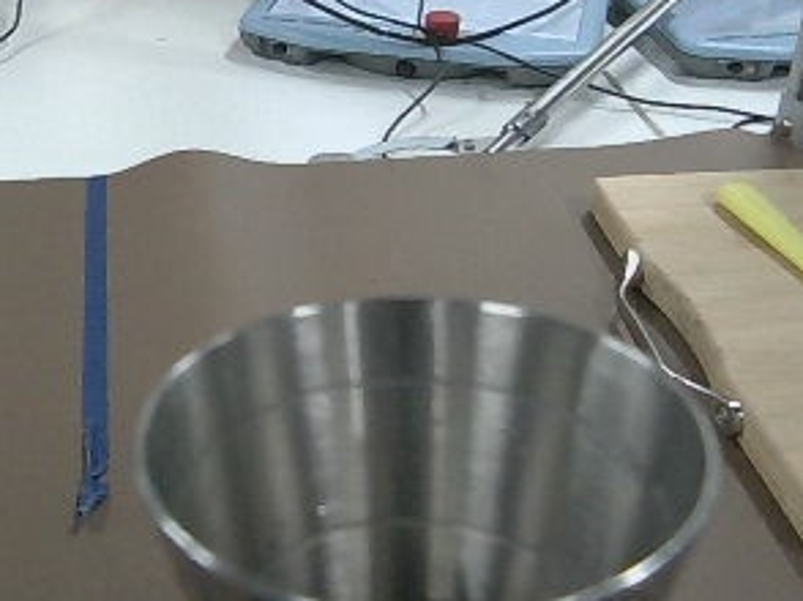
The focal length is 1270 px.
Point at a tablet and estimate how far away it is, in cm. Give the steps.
Position in the image: (348, 6)
Edges: (254, 0), (602, 32)
Apparent size = √((602 − 254)² + (32 − 0)²) = 349 px
Real size ≈ 29.6 cm
Distance = focal length × real size / apparent size = 1270 × 29.6 / 349 = 107.7 cm
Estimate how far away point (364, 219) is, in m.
0.607
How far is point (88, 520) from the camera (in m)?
0.423
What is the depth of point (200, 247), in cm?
58.1
